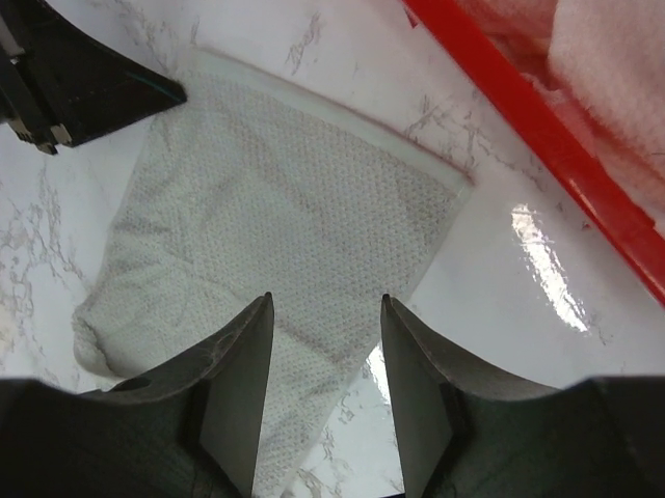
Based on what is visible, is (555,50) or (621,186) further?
(621,186)

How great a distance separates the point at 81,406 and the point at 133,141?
319mm

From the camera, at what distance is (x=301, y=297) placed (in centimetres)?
28.0

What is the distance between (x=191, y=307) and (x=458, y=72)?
0.807 ft

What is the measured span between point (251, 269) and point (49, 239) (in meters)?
0.207

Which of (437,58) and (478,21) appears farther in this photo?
(437,58)

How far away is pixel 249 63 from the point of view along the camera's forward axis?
0.902 feet

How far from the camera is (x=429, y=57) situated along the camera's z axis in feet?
0.774

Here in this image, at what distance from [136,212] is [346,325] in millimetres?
190

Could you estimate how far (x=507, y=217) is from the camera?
0.757 feet

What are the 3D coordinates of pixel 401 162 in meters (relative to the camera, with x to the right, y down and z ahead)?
(0.043, -0.054, 0.248)

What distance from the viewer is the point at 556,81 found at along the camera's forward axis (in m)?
0.164

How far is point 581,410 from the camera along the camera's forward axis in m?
0.036

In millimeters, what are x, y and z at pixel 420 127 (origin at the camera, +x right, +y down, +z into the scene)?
(54, -73, 242)

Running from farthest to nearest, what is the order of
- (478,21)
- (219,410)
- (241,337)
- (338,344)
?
1. (338,344)
2. (478,21)
3. (241,337)
4. (219,410)

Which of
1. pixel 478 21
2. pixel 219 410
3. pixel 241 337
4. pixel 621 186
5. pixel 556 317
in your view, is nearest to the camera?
pixel 219 410

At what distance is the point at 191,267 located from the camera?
308 mm

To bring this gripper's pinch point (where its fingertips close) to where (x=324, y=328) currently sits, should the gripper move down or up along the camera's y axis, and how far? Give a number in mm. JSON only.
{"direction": "down", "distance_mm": 33}

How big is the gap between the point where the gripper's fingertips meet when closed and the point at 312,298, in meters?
0.129

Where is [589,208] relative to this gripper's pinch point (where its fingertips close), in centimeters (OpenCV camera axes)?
(9.9, -3.6, 0.1)

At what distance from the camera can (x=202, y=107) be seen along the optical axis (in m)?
0.291

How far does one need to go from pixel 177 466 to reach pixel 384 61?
24.2cm

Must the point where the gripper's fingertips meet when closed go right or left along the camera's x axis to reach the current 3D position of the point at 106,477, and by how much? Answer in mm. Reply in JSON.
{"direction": "left", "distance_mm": 24}

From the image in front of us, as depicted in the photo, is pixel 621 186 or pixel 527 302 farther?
pixel 527 302

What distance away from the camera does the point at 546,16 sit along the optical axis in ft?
0.584

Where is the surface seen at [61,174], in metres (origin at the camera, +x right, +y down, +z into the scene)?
(-0.231, -0.065, 0.345)

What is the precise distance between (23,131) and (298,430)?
0.253m
